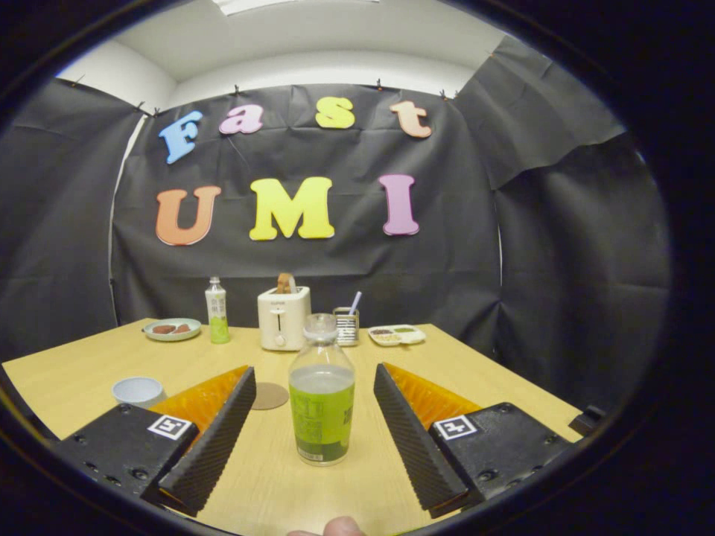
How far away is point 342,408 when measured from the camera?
16.9cm

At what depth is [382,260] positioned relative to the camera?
3.035ft

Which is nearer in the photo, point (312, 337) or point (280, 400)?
point (312, 337)

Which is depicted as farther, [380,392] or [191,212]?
[191,212]

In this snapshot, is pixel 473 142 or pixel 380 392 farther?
pixel 473 142

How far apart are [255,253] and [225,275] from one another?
6.07 inches

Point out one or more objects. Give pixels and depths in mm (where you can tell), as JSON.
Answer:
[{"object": "round brown coaster", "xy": [269, 396], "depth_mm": 321}, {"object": "white toaster", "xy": [283, 318], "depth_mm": 551}, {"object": "pale cup", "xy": [137, 390]}, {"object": "wooden table", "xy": [491, 380], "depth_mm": 361}, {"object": "small grater", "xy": [347, 325], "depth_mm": 623}, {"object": "divided dish", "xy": [396, 335], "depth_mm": 633}]

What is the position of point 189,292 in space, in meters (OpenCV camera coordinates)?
(-0.666, 0.111, 0.787)

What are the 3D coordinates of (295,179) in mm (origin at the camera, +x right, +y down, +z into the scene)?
(-241, -420, 895)

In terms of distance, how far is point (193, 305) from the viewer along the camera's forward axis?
78.7 centimetres

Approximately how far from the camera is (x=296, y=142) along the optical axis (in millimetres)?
889

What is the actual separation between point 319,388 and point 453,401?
11.1cm

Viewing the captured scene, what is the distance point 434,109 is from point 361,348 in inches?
51.46

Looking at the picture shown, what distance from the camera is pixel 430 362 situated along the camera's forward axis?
484mm

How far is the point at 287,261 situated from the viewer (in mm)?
874

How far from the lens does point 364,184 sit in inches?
36.57

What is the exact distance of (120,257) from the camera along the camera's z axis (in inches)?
27.69

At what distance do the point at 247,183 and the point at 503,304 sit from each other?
120.9 cm
